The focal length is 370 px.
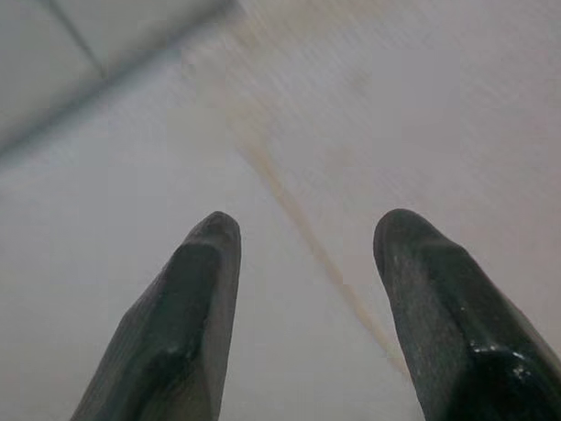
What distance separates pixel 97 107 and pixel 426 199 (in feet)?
0.584

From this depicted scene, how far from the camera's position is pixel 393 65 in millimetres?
160

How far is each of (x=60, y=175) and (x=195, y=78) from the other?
0.109 m

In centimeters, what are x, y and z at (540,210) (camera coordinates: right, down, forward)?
(13.6, 0.0, 19.0)

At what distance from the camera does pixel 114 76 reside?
177 millimetres

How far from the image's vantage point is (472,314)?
2.36 inches

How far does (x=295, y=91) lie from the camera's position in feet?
0.567

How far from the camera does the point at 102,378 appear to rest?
0.190ft

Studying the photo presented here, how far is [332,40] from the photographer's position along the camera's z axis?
15.8 cm

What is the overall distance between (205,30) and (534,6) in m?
0.132

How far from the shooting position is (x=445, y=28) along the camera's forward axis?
14.8 cm

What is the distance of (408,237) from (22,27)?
0.190m

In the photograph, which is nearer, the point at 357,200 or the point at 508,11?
the point at 508,11

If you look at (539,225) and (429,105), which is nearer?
(429,105)

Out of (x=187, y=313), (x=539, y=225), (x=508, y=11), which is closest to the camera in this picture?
(x=187, y=313)

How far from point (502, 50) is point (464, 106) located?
0.085 feet

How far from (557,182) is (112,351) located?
8.13 inches

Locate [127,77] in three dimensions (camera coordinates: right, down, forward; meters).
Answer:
(-0.073, -0.064, 0.177)

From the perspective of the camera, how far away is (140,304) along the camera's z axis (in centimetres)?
6.6

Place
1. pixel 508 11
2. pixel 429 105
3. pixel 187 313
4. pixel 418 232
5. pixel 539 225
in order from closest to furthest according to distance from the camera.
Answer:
1. pixel 187 313
2. pixel 418 232
3. pixel 508 11
4. pixel 429 105
5. pixel 539 225

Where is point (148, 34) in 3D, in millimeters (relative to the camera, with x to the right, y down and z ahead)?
(-59, -78, 163)

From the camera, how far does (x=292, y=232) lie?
222 mm
